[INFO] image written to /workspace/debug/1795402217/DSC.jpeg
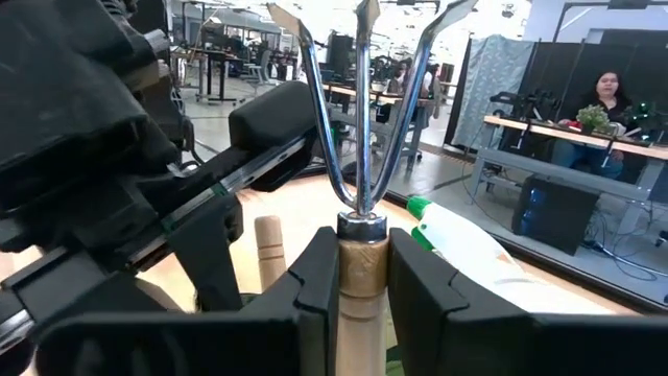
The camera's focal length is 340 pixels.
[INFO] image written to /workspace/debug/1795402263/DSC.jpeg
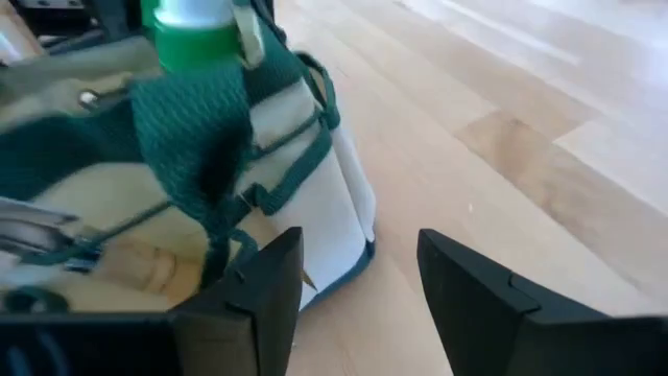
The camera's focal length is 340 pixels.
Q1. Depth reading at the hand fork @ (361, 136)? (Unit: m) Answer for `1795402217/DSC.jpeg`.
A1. 0.10

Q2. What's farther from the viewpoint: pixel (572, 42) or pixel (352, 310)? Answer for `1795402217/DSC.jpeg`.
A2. pixel (572, 42)

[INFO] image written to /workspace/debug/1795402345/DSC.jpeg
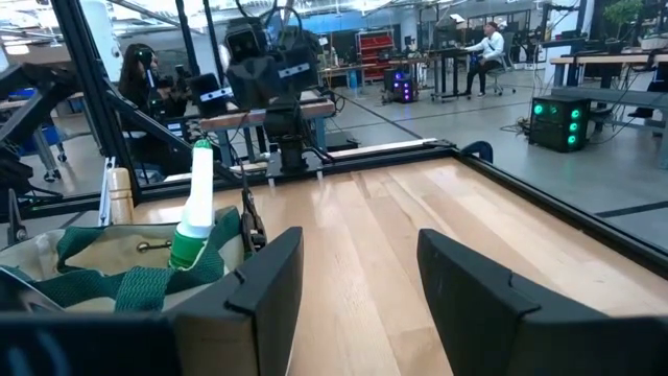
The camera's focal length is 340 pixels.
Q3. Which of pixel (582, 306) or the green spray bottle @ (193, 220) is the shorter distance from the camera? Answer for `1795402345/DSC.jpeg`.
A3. pixel (582, 306)

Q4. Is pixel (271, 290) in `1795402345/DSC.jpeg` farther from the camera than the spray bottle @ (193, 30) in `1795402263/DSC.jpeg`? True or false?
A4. False

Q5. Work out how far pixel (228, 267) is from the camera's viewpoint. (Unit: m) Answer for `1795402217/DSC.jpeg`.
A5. 0.15

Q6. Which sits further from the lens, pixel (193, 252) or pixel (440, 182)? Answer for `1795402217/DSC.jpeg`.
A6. pixel (440, 182)

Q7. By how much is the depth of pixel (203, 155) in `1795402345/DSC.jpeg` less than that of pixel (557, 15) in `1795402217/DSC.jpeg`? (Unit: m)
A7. 3.27

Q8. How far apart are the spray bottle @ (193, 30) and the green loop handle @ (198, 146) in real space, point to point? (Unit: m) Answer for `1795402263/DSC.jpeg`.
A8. 0.07

